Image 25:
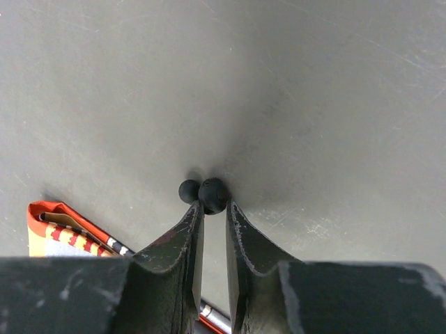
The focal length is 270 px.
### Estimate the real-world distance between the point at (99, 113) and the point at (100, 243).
About 112 millimetres.

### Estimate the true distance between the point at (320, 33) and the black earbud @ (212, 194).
About 87 millimetres.

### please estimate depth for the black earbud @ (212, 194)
About 142 millimetres.

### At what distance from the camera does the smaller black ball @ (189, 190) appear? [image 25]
About 152 millimetres.

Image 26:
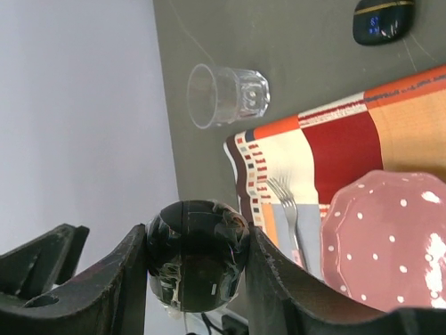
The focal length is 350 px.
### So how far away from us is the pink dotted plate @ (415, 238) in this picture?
About 315 millimetres.

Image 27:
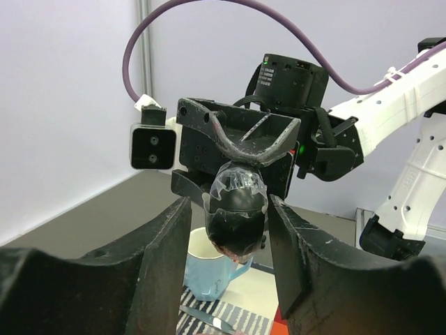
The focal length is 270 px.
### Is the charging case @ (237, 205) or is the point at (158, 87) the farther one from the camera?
The point at (158, 87).

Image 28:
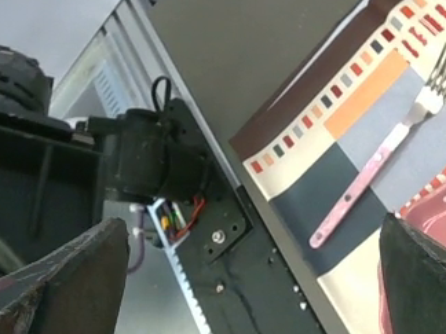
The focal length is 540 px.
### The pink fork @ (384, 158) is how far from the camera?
About 460 millimetres.

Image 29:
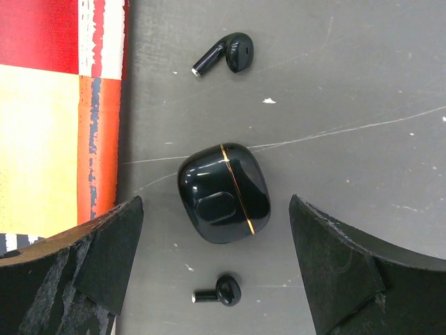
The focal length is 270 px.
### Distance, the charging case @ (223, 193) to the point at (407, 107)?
About 118 millimetres.

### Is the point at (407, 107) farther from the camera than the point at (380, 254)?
Yep.

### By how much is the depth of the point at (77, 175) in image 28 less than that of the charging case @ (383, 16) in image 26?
79 millimetres.

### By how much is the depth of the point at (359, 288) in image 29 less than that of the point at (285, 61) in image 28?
486 millimetres.

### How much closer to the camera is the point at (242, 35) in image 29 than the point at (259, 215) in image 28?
427 millimetres.

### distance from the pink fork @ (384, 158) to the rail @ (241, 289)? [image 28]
About 200 millimetres.

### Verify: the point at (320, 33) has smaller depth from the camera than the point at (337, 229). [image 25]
Yep.

